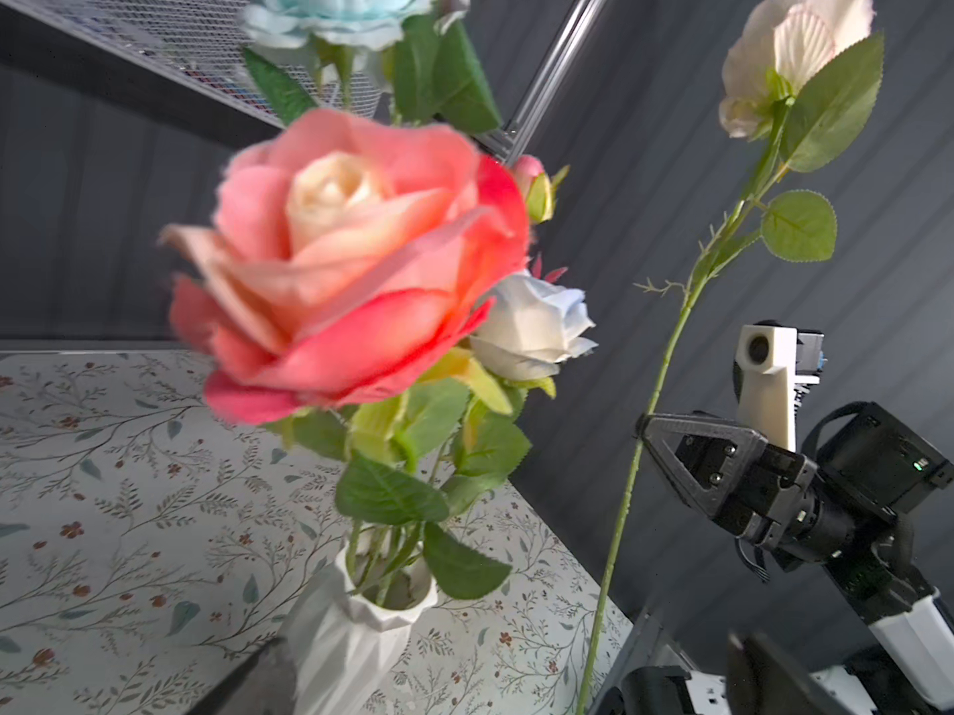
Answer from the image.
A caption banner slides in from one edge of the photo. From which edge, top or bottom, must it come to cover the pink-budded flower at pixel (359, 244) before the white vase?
Top

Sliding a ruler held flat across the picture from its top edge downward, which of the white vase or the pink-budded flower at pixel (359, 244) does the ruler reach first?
The pink-budded flower

